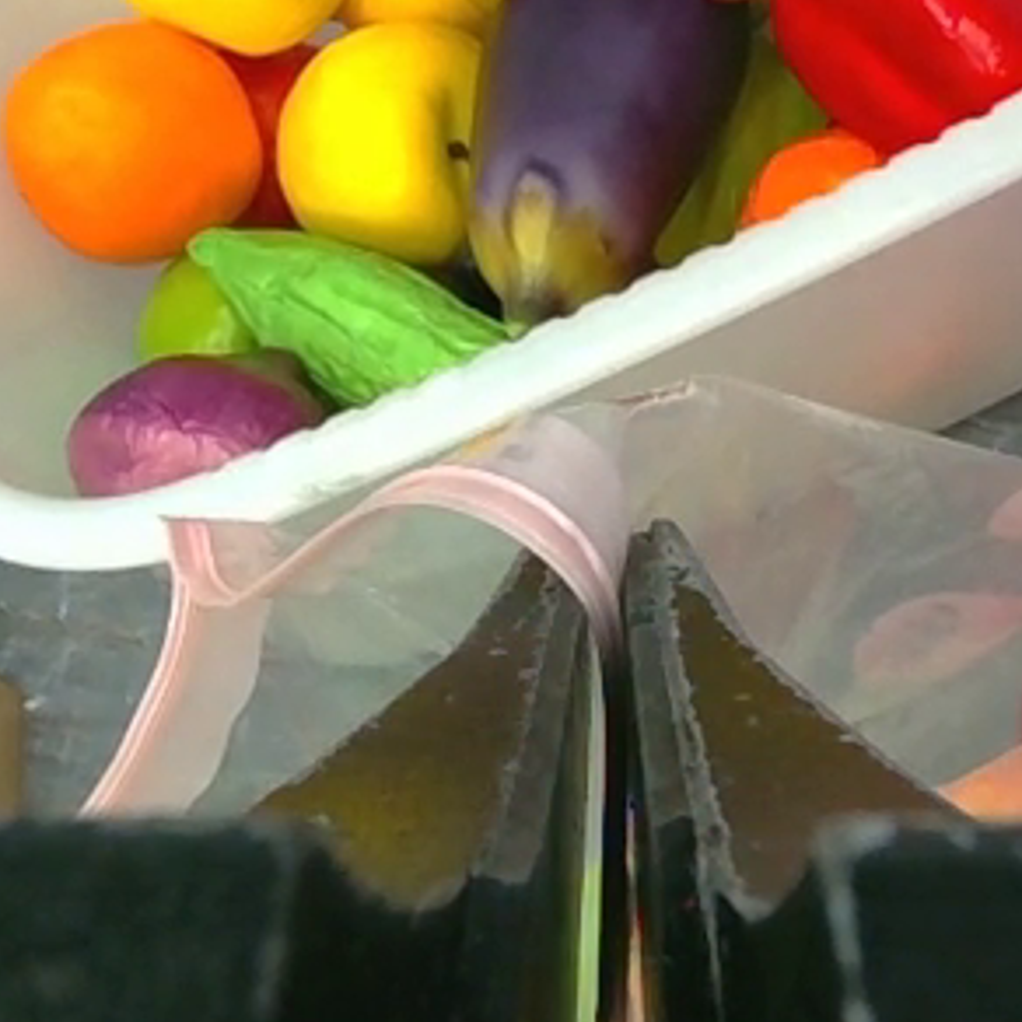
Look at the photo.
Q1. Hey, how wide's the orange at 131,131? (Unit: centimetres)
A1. 7.1 cm, roughly.

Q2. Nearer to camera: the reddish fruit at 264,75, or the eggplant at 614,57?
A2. The eggplant, by the look of it.

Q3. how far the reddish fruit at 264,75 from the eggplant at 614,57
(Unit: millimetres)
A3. Roughly 132 mm in a straight line.

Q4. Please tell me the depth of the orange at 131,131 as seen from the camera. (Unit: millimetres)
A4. Estimated at 438 mm.

